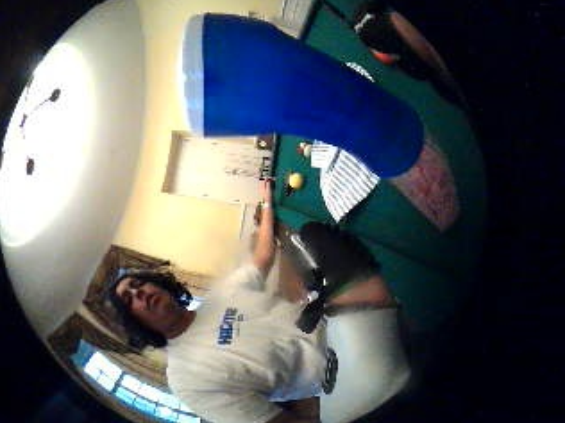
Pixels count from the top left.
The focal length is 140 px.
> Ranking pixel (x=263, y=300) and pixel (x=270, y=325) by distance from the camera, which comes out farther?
Pixel (x=263, y=300).
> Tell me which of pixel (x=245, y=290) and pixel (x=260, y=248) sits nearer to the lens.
Pixel (x=245, y=290).
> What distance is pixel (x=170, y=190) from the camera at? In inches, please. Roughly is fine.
98 inches.
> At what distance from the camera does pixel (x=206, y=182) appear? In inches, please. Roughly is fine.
107 inches.
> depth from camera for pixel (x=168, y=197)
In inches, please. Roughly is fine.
94 inches.
